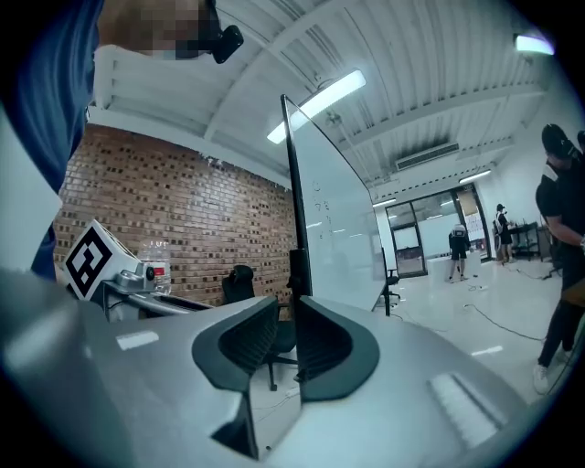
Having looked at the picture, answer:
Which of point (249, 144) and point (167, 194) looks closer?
point (167, 194)

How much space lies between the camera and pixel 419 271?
9.138ft

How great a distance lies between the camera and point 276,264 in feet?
5.357

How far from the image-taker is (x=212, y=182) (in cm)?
124.0

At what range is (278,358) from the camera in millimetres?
898

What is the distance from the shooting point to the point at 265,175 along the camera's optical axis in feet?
5.916

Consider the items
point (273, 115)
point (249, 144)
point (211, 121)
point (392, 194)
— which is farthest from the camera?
point (392, 194)

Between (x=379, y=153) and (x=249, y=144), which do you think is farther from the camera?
(x=379, y=153)

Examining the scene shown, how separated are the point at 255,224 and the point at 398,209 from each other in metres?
3.671

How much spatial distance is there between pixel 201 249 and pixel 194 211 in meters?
0.340

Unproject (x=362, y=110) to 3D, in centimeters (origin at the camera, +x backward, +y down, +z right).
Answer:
(-121.9, -143.4, 82.8)

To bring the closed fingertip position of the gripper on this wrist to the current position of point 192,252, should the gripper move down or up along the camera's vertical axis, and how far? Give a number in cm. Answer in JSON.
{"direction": "down", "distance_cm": 12.9}

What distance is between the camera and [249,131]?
140.1 centimetres

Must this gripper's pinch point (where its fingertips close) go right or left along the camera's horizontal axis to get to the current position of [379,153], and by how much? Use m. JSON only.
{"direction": "right", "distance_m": 1.473}

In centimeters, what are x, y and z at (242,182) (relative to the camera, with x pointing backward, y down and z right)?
(-151.4, -56.9, -58.3)

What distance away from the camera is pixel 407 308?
61.17 inches

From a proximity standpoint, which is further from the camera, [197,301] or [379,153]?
[379,153]

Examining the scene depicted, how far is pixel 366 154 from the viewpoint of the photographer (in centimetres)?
194.9

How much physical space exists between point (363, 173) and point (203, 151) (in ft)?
8.926

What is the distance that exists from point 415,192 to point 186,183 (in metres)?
4.533

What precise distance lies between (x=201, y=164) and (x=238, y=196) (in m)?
0.511

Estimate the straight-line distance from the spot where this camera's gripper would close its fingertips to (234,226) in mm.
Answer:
1369

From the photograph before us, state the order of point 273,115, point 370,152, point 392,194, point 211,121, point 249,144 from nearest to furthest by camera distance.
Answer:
point 211,121
point 273,115
point 249,144
point 370,152
point 392,194

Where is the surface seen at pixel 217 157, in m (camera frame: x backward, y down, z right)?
(-1.313, -0.812, -0.835)

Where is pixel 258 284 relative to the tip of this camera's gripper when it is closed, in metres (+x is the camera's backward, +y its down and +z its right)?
(-1.284, 0.521, -0.358)

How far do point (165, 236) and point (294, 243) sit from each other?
1.500 m

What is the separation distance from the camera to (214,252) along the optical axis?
1.137 meters
